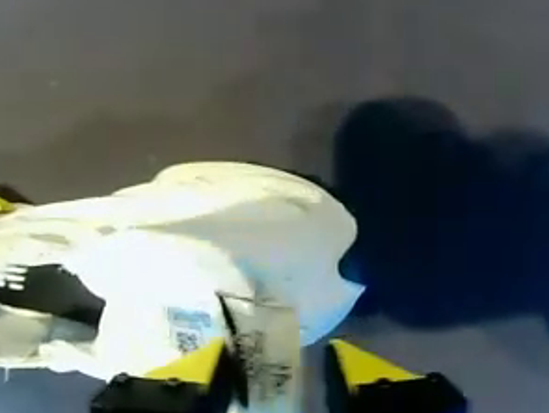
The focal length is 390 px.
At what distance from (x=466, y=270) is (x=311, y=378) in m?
0.111

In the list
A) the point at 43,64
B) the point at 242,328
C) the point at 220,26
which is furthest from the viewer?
the point at 43,64

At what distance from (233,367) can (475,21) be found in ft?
0.690

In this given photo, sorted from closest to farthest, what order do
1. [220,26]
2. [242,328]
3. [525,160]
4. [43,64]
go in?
[242,328] < [525,160] < [220,26] < [43,64]

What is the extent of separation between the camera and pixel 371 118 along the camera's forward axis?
0.200m

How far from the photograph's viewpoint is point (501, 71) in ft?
0.600

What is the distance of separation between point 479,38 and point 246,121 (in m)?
0.141

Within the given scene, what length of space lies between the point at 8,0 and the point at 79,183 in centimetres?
17.8

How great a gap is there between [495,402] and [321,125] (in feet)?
0.686

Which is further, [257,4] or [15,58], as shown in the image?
[15,58]

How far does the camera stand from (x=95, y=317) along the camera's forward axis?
0.217m

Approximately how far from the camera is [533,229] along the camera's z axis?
0.189 metres

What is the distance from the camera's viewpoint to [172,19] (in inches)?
8.38

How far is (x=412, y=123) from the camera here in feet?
0.644

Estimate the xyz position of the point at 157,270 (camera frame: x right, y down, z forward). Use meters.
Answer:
(-0.039, 0.021, 0.124)

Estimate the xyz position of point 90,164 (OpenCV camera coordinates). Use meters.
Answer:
(-0.119, -0.027, 0.233)

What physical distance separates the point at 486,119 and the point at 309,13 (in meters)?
0.114

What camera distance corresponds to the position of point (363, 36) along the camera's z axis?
0.640 feet

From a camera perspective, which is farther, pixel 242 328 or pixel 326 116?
pixel 326 116

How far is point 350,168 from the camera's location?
0.672 feet

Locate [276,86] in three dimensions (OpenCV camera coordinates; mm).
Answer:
(1, -65, 207)

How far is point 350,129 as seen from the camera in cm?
20.3

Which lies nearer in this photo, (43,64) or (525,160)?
(525,160)
